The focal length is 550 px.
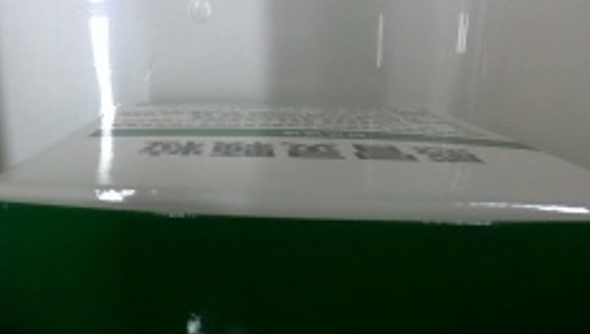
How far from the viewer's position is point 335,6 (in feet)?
0.489

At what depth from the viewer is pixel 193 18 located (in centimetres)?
14.5

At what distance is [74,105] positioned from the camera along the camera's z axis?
14.7 centimetres

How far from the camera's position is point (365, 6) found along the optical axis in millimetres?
150

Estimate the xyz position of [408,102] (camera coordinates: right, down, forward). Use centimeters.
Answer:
(3.2, -1.8, 15.9)

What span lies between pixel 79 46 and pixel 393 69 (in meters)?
0.086

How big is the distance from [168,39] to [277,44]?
0.097 ft

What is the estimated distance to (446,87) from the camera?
159mm

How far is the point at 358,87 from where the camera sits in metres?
0.156

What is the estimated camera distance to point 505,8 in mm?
154

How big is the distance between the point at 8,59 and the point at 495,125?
0.137 metres

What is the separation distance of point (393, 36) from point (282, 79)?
0.106 ft

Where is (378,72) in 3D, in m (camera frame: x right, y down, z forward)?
(0.023, -0.026, 0.155)

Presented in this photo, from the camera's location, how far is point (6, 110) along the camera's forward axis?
14.5cm

